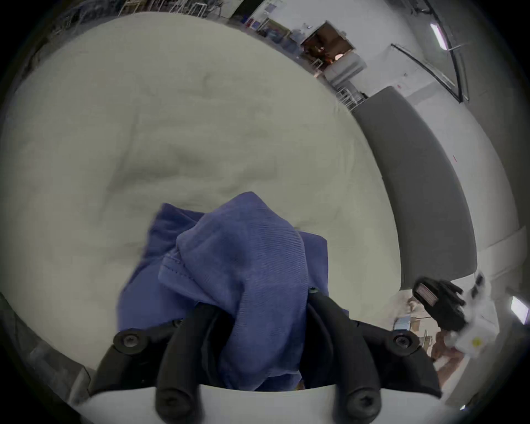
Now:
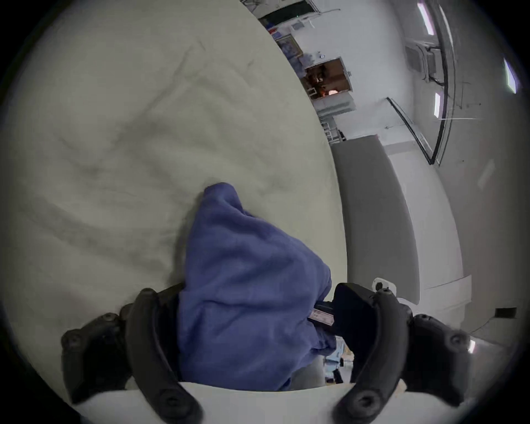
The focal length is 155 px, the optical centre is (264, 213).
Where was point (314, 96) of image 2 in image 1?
[322, 67]
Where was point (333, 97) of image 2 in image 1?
[341, 61]
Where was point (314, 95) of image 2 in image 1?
[322, 66]
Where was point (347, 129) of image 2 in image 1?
[366, 88]
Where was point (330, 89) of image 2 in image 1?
[335, 53]
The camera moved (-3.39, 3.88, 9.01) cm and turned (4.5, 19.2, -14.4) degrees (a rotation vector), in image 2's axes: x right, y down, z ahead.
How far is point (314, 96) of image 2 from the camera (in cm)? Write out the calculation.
Same point in image 1: (322, 67)
Lens distortion: too large to triangulate
Depth by eye ≈ 588.3 cm
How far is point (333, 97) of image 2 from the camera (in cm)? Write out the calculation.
Same point in image 1: (341, 61)
Lens distortion: too large to triangulate
Depth by eye ≈ 515.6 cm
